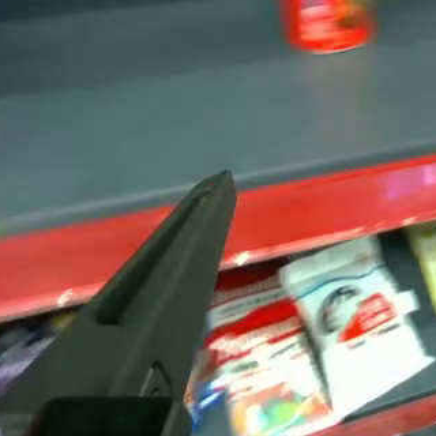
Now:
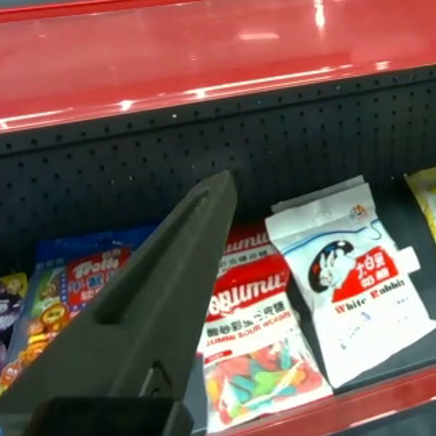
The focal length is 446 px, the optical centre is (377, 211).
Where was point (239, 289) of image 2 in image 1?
[259, 330]
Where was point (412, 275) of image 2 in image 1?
[410, 316]
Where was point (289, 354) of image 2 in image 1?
[302, 389]
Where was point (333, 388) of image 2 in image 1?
[341, 417]
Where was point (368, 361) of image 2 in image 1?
[372, 395]
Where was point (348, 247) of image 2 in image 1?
[351, 292]
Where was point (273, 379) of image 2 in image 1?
[287, 411]
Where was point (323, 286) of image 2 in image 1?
[330, 329]
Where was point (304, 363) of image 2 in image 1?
[315, 396]
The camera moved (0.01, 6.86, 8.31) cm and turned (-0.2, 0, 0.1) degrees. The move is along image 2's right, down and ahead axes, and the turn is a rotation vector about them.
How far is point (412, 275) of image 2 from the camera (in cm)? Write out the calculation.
In image 1: (410, 316)
Lens distortion: small
With the camera's turn undone = (410, 316) rotated by (0.2, 0, -0.1) degrees = (410, 314)
Disparity in y = 314 - 275 = 39 px
Pixels from centre = 314 - 211 = 103 px
Depth = (focal length * move down - pixels from centre * move ahead) / disparity = (446 * 6.86 - 103 * 8.31) / 39 = (3059.56 - 855.93) / 39 = 2203.63 / 39 = 56.5 cm
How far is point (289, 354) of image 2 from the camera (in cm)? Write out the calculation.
In image 1: (302, 389)
Lens distortion: small
With the camera's turn undone = (302, 389) rotated by (0.2, 0, -0.1) degrees = (302, 387)
Disparity in y = 387 - 354 = 33 px
Pixels from centre = 387 - 211 = 176 px
Depth = (focal length * move down - pixels from centre * move ahead) / disparity = (446 * 6.86 - 176 * 8.31) / 33 = (3059.56 - 1462.56) / 33 = 1597 / 33 = 48.4 cm
